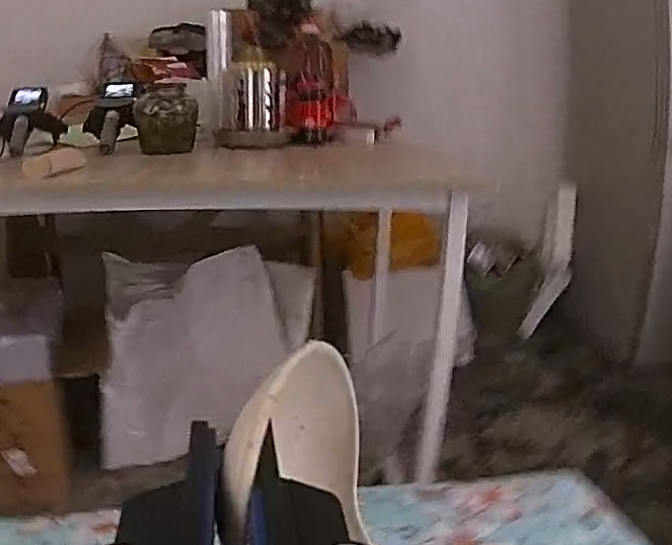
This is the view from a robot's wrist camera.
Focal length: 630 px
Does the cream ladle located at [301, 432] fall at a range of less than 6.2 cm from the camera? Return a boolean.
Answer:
False
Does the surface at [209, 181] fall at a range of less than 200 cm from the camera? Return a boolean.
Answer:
True
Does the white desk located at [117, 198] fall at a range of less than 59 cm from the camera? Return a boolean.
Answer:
False
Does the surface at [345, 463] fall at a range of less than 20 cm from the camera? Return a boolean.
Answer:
True
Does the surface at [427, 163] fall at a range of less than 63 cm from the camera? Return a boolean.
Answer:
False
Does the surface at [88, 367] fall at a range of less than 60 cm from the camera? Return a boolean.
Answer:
False
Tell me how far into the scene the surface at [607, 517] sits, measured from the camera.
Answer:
About 50 cm
